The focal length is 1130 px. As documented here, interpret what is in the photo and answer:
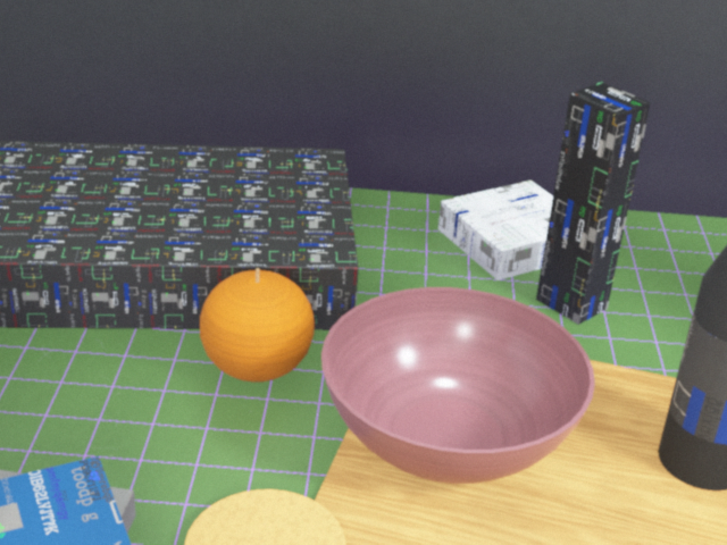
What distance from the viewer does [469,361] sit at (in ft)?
2.641

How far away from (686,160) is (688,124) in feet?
0.138

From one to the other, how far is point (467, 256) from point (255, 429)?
11.45 inches

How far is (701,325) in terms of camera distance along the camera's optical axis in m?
0.689

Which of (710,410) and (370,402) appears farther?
(370,402)

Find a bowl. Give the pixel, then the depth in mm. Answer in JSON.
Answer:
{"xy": [456, 382], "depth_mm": 802}

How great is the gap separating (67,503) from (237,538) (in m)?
0.107

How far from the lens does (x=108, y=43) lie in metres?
1.156

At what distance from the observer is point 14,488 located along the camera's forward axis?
0.623 meters

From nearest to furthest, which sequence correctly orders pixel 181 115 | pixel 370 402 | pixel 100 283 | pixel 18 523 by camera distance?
pixel 18 523, pixel 370 402, pixel 100 283, pixel 181 115

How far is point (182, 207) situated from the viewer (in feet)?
2.952

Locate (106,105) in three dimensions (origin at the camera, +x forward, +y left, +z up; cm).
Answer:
(119.3, 27.1, 17.7)

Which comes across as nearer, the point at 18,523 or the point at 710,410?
the point at 18,523

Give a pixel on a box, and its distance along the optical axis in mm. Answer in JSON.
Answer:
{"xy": [591, 200], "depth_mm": 840}

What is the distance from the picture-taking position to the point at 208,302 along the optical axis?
2.578 ft

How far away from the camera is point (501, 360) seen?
0.799m

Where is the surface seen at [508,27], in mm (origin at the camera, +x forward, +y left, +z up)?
(1121, -144, 244)

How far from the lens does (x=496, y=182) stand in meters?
1.213

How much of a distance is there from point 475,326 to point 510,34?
16.82 inches
